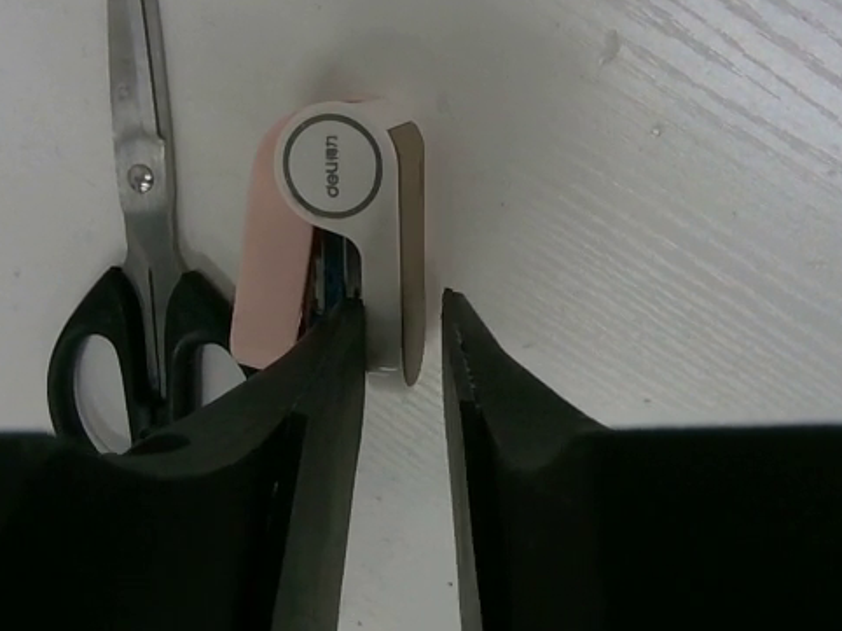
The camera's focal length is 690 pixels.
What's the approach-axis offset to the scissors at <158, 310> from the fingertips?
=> About 1.4 cm.
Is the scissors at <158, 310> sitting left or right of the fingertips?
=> Left.
